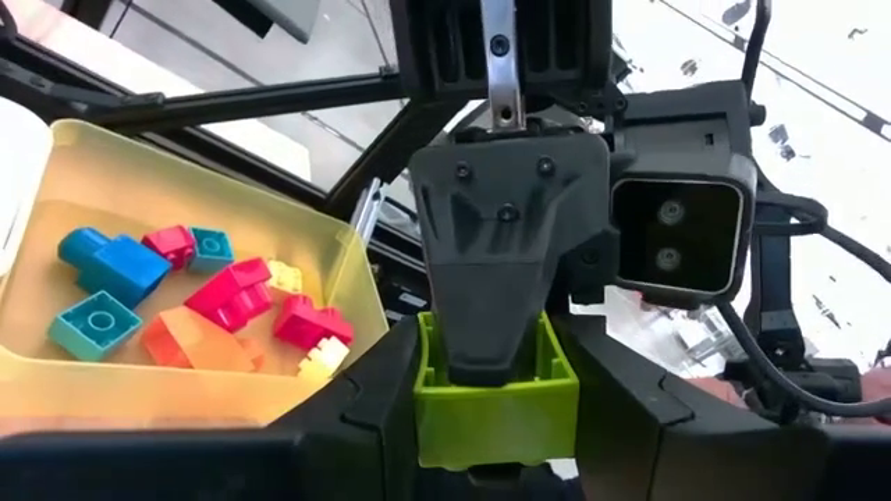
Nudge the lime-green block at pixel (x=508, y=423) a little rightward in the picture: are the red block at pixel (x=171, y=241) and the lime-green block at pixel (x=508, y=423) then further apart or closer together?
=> Further apart.
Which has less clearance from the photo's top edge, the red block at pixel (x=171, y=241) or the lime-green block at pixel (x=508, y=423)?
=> The red block.
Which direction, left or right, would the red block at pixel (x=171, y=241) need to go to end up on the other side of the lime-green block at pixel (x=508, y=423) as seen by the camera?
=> Right.
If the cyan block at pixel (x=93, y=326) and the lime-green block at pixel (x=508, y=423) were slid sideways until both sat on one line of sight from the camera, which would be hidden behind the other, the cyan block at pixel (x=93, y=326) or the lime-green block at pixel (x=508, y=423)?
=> The cyan block.
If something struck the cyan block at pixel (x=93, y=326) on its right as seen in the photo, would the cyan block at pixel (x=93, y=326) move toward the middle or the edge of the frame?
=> The edge.
